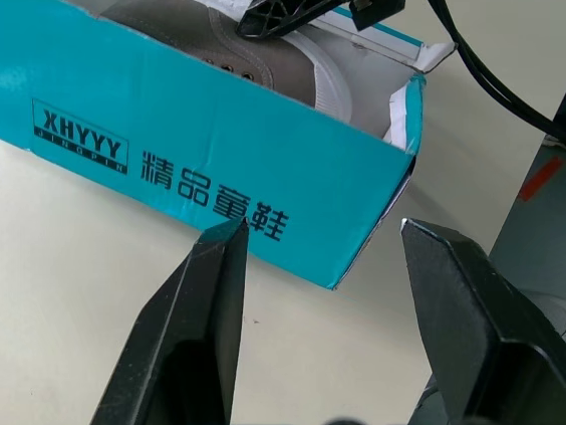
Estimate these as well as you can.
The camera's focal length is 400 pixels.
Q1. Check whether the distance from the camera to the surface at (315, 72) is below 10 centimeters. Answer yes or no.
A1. No.

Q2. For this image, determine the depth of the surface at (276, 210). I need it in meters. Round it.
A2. Roughly 0.17 meters.

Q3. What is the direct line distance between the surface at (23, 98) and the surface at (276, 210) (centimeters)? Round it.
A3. Roughly 13 centimeters.

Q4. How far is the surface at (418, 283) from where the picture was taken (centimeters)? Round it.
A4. Roughly 9 centimeters.

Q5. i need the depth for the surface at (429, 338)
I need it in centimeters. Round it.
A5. Roughly 8 centimeters.

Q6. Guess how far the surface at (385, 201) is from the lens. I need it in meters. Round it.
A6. Roughly 0.15 meters.

